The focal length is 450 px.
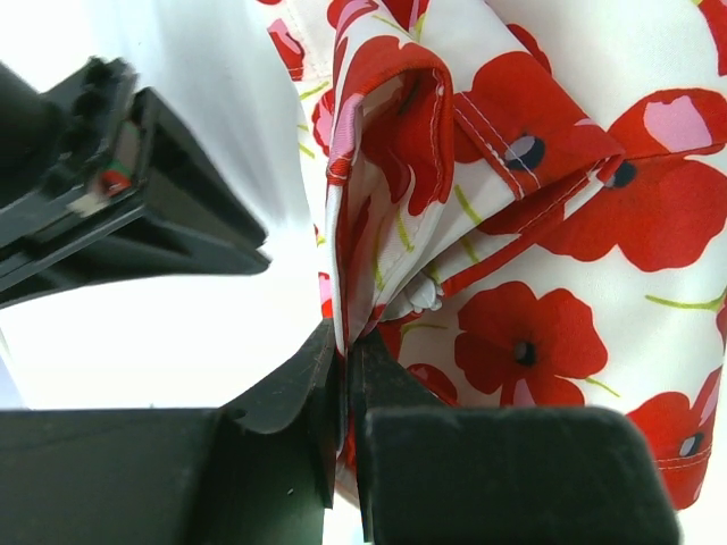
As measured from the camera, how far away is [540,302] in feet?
0.516

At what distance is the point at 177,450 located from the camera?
3.2cm

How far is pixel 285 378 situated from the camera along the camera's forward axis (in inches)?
3.64

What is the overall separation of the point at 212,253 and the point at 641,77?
0.174m

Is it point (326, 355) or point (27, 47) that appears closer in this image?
point (326, 355)

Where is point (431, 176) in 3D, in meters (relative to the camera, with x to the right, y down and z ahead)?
(0.017, -0.027, 0.117)

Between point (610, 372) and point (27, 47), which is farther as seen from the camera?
point (27, 47)

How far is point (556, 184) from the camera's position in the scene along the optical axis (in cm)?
12.7

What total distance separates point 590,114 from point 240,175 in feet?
0.589

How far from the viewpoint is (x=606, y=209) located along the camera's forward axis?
132 mm

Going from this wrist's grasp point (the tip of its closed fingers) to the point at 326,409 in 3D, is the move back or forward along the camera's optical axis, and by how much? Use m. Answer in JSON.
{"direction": "back", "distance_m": 0.055}

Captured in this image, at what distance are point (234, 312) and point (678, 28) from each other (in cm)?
25.9

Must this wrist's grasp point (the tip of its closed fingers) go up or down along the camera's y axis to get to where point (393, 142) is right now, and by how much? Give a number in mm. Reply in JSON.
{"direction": "up", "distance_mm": 54}

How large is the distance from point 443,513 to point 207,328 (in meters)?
0.307

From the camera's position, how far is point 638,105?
116mm

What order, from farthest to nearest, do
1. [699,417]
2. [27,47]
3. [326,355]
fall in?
[27,47], [699,417], [326,355]

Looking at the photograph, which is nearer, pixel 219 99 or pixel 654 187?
pixel 654 187

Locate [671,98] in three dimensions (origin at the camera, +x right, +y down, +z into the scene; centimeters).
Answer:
(7.8, -4.6, 11.3)

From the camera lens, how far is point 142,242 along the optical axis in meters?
0.189

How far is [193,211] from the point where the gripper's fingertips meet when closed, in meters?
0.090

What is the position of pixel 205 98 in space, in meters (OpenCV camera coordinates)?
(-0.087, -0.097, 0.237)

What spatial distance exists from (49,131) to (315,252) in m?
0.124

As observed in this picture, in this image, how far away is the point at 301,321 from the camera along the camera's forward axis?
26.4cm

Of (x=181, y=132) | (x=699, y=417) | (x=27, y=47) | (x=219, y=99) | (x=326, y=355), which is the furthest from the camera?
(x=27, y=47)

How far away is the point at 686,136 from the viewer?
11.4cm

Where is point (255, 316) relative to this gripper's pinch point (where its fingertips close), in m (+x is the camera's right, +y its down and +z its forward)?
(-0.065, 0.007, 0.133)

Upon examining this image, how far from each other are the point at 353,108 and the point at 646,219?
0.092 metres
